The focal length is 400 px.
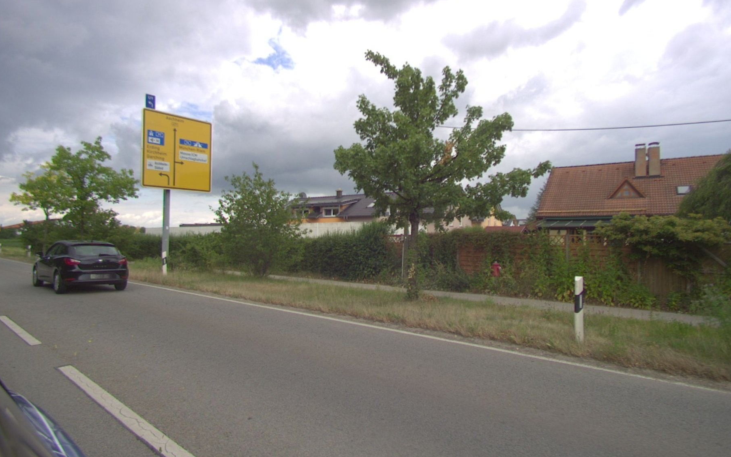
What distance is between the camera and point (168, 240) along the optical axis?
29204 mm

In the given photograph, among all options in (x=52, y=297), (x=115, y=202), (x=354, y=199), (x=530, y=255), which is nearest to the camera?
(x=52, y=297)

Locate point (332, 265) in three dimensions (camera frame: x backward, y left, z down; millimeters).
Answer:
(-18533, 1492, 1666)

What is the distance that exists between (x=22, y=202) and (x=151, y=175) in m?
18.8

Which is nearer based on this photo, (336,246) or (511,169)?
(511,169)

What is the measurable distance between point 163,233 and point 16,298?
22.9 meters

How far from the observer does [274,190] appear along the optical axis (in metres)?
13.1

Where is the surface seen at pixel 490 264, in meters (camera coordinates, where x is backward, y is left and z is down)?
(-14.13, -4.38, 1.22)

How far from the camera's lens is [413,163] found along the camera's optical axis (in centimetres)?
845

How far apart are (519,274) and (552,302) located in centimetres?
211

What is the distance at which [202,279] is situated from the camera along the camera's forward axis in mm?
14120

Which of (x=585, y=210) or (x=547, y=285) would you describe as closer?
(x=547, y=285)

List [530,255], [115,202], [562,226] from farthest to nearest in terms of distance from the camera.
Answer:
[115,202] > [562,226] > [530,255]

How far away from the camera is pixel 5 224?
47.5 metres

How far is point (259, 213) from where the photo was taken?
13.3 meters

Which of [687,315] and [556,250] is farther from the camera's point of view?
[556,250]

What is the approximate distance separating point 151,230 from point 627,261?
32762 millimetres

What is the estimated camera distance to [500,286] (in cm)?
1331

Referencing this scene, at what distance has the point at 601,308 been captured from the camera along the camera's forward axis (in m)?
10.6

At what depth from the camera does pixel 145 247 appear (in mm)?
31422

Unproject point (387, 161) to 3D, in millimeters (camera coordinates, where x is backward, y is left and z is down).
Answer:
(-8257, -454, -1328)

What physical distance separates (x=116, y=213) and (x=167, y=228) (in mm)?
7338

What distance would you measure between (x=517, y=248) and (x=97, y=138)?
25.1 metres
